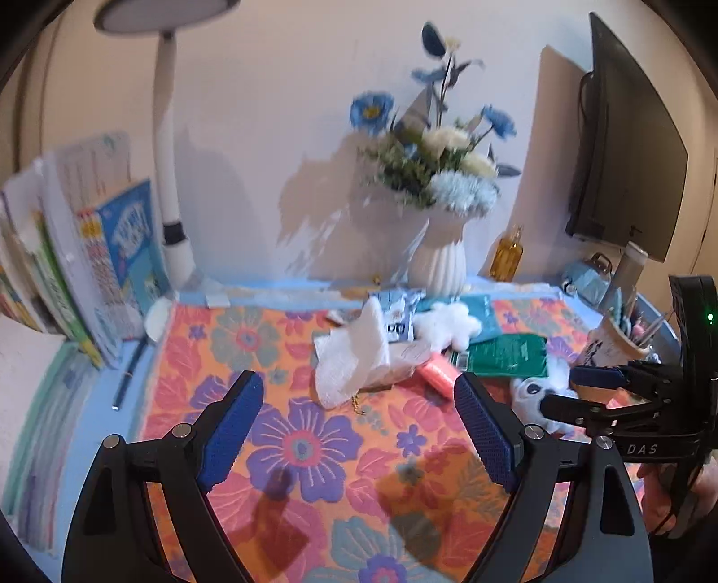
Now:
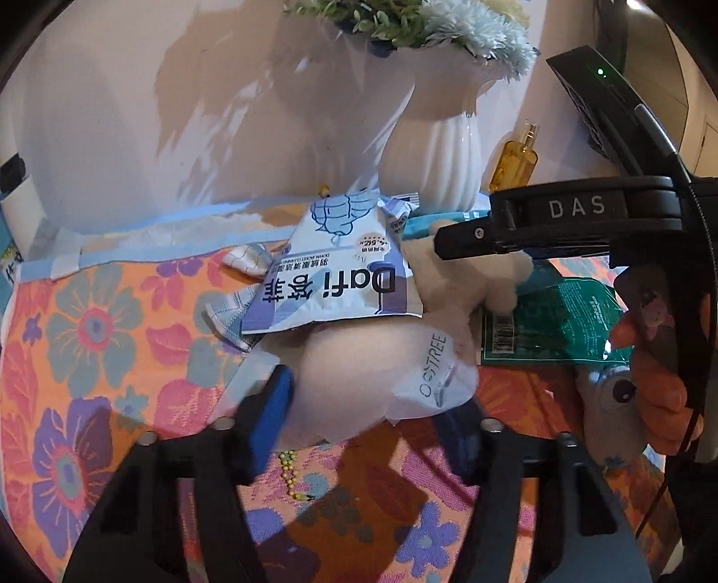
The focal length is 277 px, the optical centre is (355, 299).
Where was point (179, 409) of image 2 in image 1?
[306, 377]
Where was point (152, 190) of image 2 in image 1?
[270, 265]
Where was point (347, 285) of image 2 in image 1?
[385, 330]
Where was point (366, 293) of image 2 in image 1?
[392, 334]
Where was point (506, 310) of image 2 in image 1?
[463, 349]
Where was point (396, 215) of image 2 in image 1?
[411, 302]
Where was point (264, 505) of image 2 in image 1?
[343, 414]
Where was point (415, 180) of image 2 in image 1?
[425, 280]
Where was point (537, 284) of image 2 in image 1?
[485, 337]
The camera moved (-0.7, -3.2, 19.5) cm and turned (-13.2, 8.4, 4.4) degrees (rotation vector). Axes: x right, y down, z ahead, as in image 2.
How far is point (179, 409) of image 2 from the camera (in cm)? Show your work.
Same point in image 1: (306, 377)
Lens distortion: too large to triangulate
Depth: about 11.3 cm
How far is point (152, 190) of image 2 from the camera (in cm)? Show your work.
Same point in image 1: (270, 265)
Lens distortion: too large to triangulate
Depth: about 21.3 cm
